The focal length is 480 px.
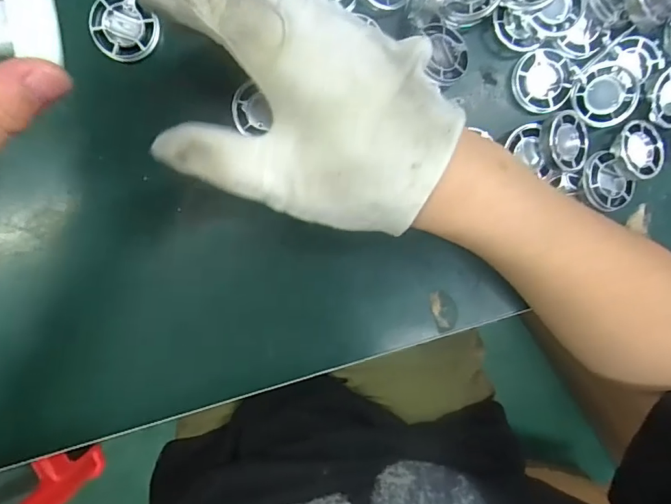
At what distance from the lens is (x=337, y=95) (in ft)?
0.615

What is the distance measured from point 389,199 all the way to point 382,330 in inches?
5.86

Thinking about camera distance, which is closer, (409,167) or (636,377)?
(409,167)

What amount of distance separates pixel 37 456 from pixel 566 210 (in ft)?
1.199

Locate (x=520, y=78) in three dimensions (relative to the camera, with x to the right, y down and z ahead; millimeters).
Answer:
(120, -113, 313)

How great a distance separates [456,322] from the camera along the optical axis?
0.330m

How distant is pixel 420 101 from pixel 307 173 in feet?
0.192

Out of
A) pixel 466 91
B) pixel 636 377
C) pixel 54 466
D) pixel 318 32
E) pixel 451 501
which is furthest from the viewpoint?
pixel 54 466

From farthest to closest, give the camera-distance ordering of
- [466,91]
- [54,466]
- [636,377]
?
[54,466], [466,91], [636,377]

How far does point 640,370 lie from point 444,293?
0.121 meters

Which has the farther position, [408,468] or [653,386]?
[408,468]

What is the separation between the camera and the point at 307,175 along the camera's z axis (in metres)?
0.201

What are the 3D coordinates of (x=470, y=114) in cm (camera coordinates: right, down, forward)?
(9.0, -9.2, 32.1)

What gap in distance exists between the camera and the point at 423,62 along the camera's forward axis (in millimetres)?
226

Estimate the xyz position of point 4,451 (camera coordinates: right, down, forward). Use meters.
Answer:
(-0.220, 0.133, 0.320)

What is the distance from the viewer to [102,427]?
1.084 feet

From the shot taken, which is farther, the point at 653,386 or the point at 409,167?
the point at 653,386

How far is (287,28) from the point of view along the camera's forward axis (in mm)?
183

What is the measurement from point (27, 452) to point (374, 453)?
0.818 feet

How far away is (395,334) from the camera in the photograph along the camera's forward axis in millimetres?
333

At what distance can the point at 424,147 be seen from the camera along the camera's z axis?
202mm

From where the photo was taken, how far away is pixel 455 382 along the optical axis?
1.450ft

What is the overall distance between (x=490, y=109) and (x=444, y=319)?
0.144 m
